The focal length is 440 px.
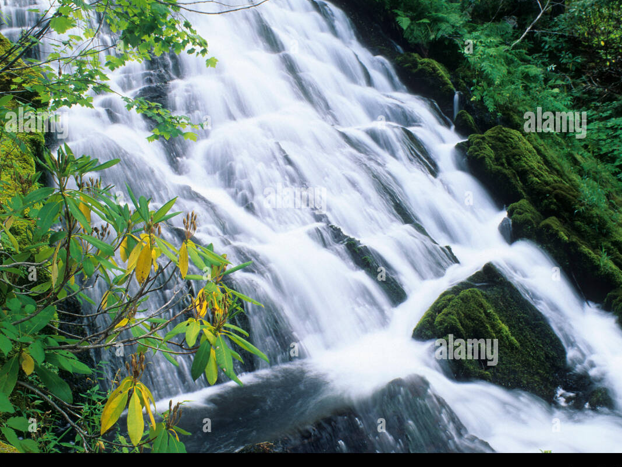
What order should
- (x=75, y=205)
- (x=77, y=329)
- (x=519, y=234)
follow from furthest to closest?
1. (x=519, y=234)
2. (x=77, y=329)
3. (x=75, y=205)

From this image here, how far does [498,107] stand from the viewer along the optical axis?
909 centimetres

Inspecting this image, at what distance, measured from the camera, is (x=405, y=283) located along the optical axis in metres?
5.56

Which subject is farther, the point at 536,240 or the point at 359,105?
the point at 359,105

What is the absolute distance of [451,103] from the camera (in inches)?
364

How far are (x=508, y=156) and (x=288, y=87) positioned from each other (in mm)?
4111

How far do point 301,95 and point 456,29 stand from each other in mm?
4736

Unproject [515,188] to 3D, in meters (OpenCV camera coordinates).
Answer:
(3.39, -0.75, 7.47)

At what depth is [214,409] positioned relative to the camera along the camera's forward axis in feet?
12.0

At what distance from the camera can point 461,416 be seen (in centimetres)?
415

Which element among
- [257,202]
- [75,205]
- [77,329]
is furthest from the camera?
[257,202]

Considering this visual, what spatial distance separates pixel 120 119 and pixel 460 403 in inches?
214

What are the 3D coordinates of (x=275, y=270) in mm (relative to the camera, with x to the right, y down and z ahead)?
(-396, 406, 4883)

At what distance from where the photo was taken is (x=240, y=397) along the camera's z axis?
12.6ft

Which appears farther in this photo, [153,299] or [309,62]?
[309,62]

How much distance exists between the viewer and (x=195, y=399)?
12.2 feet

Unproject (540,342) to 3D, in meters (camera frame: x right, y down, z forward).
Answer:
(2.67, 1.27, 5.29)

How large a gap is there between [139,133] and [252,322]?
3.27 meters

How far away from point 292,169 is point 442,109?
4.50 m

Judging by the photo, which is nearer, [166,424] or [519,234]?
[166,424]

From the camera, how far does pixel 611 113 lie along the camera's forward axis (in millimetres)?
10323

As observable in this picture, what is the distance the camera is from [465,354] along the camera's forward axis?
474 cm

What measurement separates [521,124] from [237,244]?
274 inches
